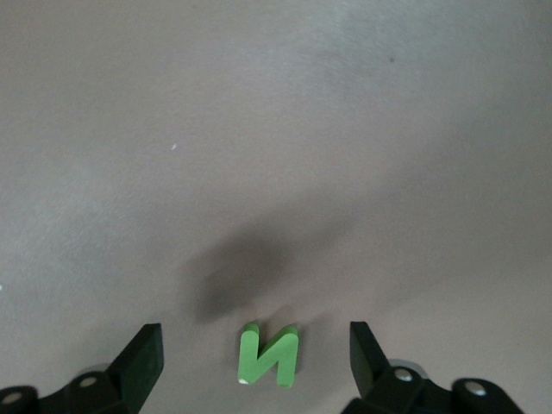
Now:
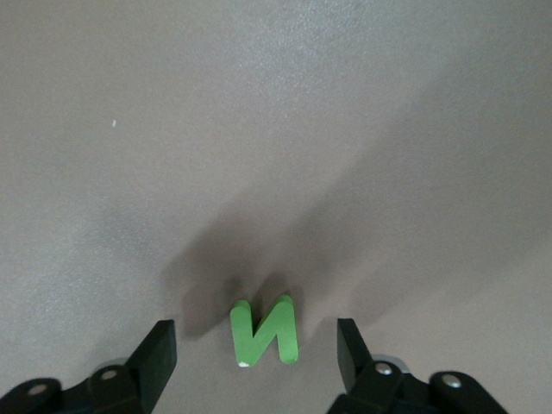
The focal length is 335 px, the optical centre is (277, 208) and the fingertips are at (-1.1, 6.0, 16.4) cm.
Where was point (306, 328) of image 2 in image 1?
[304, 358]
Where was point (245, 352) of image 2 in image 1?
[247, 371]
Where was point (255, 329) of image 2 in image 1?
[260, 352]
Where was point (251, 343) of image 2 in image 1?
[254, 364]
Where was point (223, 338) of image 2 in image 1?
[229, 353]
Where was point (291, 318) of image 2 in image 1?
[294, 349]
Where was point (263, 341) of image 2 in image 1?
[265, 365]
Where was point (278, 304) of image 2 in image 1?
[284, 335]
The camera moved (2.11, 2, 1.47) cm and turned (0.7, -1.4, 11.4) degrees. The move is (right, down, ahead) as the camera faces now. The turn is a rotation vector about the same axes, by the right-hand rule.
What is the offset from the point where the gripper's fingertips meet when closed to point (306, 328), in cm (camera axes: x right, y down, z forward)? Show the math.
Same point in image 1: (304, 358)
Lens distortion: small
Without the rotation = (304, 358) rotated by (-0.7, 1.4, -11.4) degrees = (342, 354)
Parallax in x = 342 - 306 = 36 px
Pixels from centre = 342 - 277 = 65 px
Depth = (focal length * move right - pixels from centre * move ahead) / parallax = (335 * 2.11 - 65 * 1.47) / 36 = (706.85 - 95.55) / 36 = 611.3 / 36 = 17.0 cm
Right of the camera = (x - centre x) * depth / focal length = (306 - 277) * 17.0 / 335 = 1.5 cm
Down from the camera = (y - centre y) * depth / focal length = (328 - 208) * 17.0 / 335 = 6.1 cm
From the fingertips = (right, down, depth) - fingertips = (1.5, 6.1, 17.0) - (-1.1, 6.0, 16.4) = (2.6, 0.1, 0.6) cm
Between the fingers? maybe
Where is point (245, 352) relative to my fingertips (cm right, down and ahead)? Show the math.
Same point in image 1: (247, 371)
Lens distortion: small
Without the rotation = (247, 371) rotated by (-0.7, 1.4, -11.4) degrees = (288, 378)
Parallax in x = 288 - 245 = 43 px
Pixels from centre = 288 - 277 = 11 px
Depth = (focal length * move right - pixels from centre * move ahead) / parallax = (335 * 2.11 - 11 * 1.47) / 43 = (706.85 - 16.17) / 43 = 690.68 / 43 = 16.1 cm
Right of the camera = (x - centre x) * depth / focal length = (245 - 277) * 16.1 / 335 = -1.5 cm
Down from the camera = (y - centre y) * depth / focal length = (352 - 208) * 16.1 / 335 = 6.9 cm
From the fingertips = (right, down, depth) - fingertips = (-1.5, 6.9, 16.1) - (-1.1, 6.0, 16.4) = (-0.4, 0.9, -0.3) cm
Between the fingers? yes
